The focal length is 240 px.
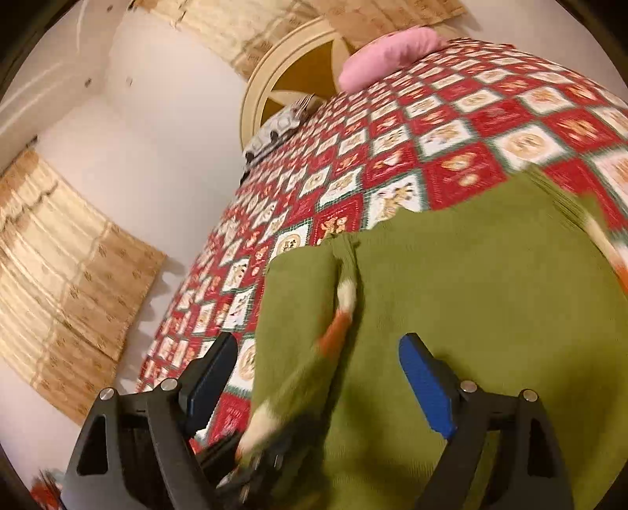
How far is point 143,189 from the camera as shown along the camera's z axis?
1551mm

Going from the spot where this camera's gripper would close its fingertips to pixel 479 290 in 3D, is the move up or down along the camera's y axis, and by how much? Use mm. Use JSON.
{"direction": "up", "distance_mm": 22}

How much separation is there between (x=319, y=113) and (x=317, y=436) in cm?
145.7

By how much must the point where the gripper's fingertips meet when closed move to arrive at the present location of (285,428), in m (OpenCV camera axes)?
(-0.021, 0.067, 0.003)

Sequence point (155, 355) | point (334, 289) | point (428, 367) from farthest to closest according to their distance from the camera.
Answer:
point (155, 355) > point (334, 289) > point (428, 367)

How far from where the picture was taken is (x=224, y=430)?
239 millimetres

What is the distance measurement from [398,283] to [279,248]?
256 mm

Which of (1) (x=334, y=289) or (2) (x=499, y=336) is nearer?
(2) (x=499, y=336)

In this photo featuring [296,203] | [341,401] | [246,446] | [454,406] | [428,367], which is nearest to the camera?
[454,406]

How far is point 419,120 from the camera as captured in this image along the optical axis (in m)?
0.355

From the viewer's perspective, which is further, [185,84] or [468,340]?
[185,84]

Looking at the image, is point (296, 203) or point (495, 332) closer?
point (495, 332)

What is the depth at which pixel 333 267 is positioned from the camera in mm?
227

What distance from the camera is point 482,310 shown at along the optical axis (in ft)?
0.427

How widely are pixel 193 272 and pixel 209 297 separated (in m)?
0.466

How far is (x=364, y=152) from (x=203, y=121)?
1.879 metres

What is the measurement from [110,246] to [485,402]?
6.685ft

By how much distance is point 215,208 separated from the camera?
2089 millimetres

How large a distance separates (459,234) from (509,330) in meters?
0.099

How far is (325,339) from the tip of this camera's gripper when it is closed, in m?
0.050

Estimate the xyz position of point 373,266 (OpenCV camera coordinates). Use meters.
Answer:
(0.056, -0.002, 0.230)

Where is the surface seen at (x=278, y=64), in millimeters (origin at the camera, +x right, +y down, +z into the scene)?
(-246, -1359, 1143)

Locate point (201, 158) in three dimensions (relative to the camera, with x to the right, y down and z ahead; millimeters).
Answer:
(-1092, -1054, 1925)

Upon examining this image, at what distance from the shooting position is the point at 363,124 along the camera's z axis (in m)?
0.524

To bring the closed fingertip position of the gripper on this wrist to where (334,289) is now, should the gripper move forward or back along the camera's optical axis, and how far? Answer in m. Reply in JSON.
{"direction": "forward", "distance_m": 0.085}

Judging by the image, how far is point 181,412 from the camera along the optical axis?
0.207 feet

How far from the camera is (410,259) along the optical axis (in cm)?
20.5
